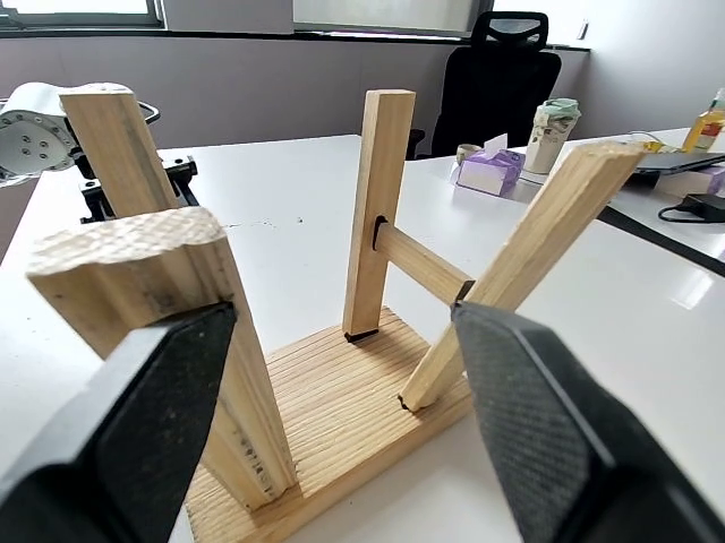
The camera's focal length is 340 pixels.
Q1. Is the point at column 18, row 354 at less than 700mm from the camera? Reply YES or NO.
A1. YES

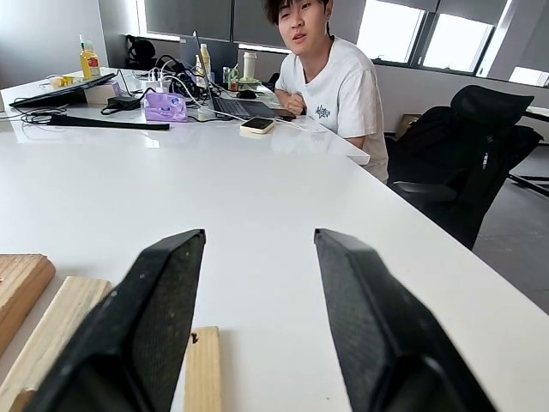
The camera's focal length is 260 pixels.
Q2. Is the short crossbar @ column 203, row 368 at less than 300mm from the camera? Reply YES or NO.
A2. YES

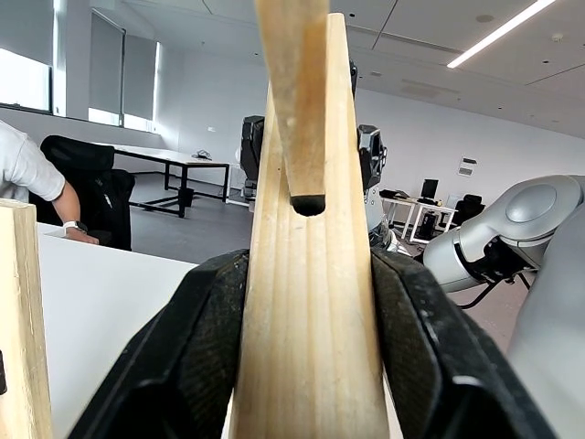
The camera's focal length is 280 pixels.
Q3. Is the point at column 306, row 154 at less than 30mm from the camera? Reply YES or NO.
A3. NO

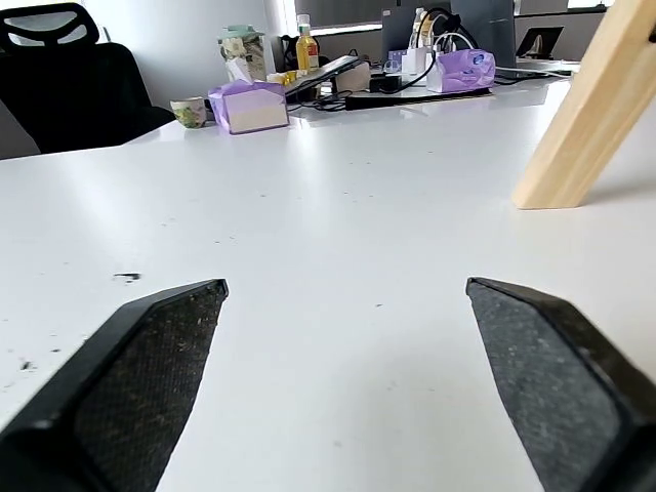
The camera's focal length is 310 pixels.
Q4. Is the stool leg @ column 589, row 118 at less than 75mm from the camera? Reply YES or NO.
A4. NO

